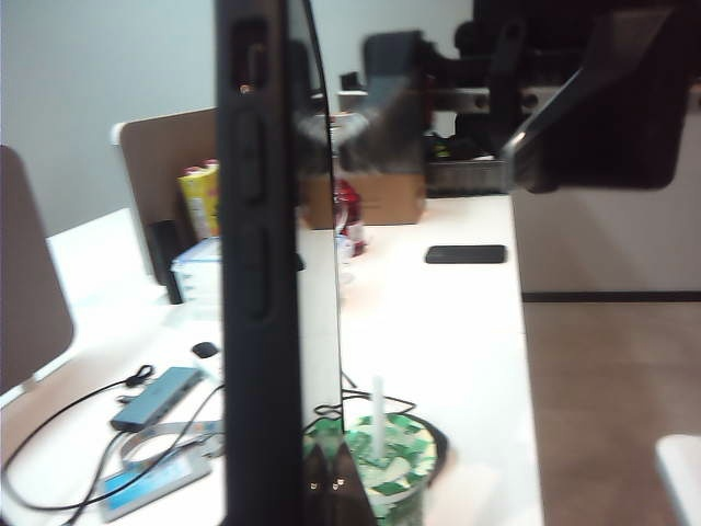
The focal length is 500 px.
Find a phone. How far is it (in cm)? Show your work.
Location: (454, 254)
Edges: (426, 254), (505, 254)
Span in pixels = 505 − 426 = 79 px
Physical span ≈ 16.0 cm
Depth = focal length × physical span / span in pixels = 500 × 16.0 / 79 = 101.3 cm
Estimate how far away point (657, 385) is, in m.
1.756
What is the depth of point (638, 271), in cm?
227.3
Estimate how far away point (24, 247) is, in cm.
71.2
